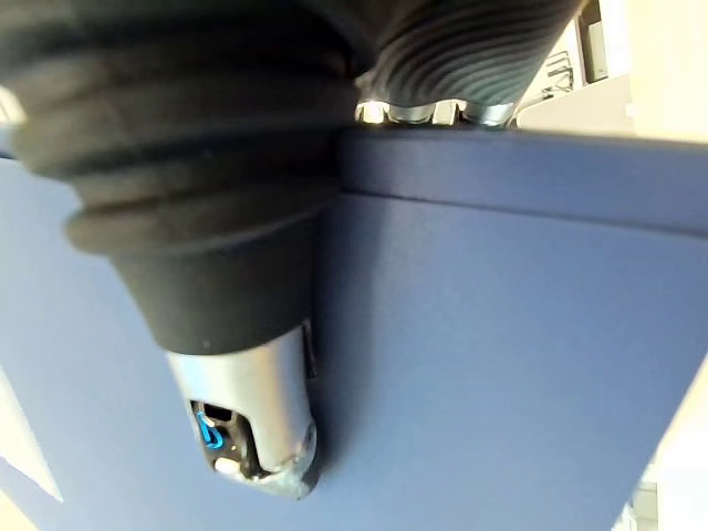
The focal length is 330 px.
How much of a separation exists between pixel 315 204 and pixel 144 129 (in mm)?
29

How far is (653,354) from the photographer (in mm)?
69

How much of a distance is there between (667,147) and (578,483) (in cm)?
8.1

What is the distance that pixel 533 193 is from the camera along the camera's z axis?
6.4 cm

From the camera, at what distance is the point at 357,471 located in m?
0.09

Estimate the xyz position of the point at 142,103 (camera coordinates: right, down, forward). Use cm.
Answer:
(-3.0, -2.6, 4.8)

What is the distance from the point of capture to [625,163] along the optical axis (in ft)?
0.21

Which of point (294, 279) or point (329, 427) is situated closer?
point (294, 279)

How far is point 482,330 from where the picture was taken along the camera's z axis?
0.228 feet

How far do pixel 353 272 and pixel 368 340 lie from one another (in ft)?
0.06

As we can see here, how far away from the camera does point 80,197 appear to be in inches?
2.41

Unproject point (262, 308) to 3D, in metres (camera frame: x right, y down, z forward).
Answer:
(-0.017, 0.006, 0.069)

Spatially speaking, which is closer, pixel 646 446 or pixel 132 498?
pixel 646 446

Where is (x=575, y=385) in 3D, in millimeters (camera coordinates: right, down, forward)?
(54, 25, 77)

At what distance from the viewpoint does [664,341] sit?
6.8cm

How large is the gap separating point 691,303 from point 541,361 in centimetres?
3.1

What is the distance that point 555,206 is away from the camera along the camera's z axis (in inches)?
2.70

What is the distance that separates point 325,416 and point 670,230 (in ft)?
0.29

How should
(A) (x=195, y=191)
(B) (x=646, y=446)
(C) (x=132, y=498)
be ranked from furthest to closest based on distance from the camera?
(C) (x=132, y=498), (B) (x=646, y=446), (A) (x=195, y=191)

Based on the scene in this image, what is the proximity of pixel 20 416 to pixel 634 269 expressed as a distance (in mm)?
253

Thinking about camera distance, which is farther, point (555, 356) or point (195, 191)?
point (555, 356)

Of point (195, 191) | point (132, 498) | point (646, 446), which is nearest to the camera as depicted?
point (195, 191)

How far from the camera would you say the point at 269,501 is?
109mm
